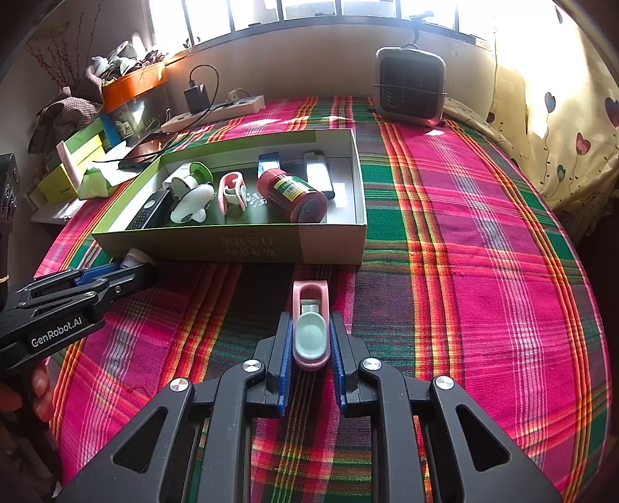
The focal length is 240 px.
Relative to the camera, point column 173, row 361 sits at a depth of 0.120 meters.
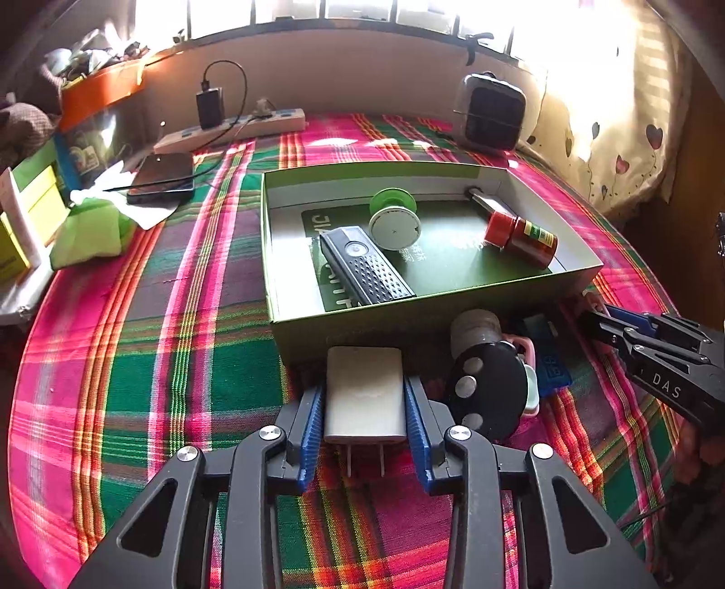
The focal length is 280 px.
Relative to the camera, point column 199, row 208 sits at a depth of 0.218 meters.
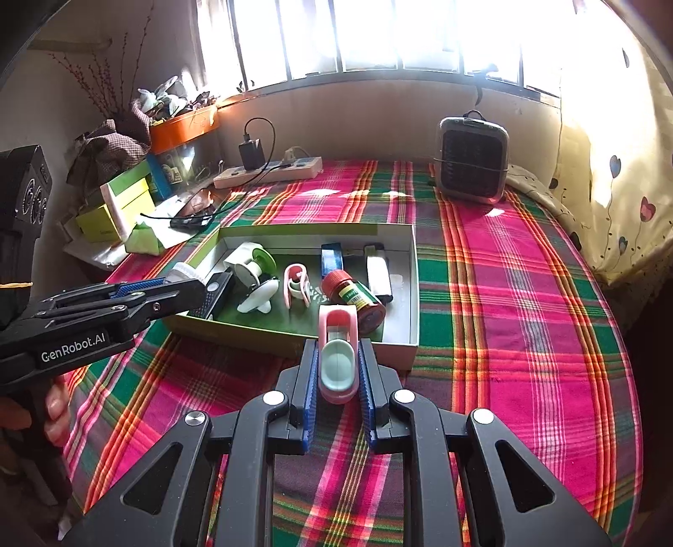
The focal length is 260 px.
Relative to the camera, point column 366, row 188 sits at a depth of 0.431 meters.
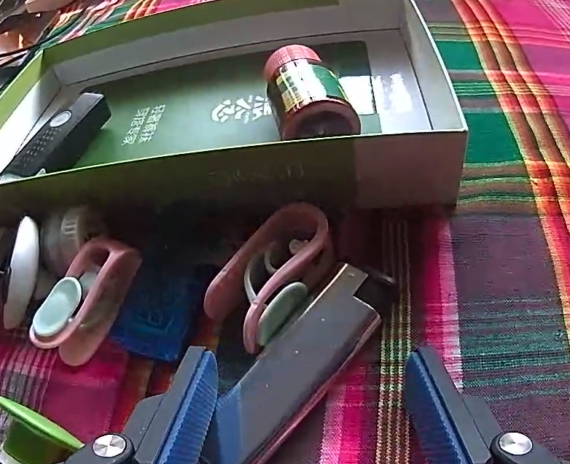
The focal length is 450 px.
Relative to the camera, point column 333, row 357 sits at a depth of 0.123 meters.
